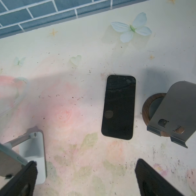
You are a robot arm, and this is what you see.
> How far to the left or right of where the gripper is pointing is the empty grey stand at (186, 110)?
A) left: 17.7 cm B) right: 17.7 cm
B)
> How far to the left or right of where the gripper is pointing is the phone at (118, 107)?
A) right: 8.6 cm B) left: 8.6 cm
A)
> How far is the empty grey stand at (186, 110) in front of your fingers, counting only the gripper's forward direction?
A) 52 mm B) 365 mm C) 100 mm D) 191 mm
C)
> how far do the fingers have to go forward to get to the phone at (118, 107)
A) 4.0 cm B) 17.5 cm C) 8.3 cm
B)
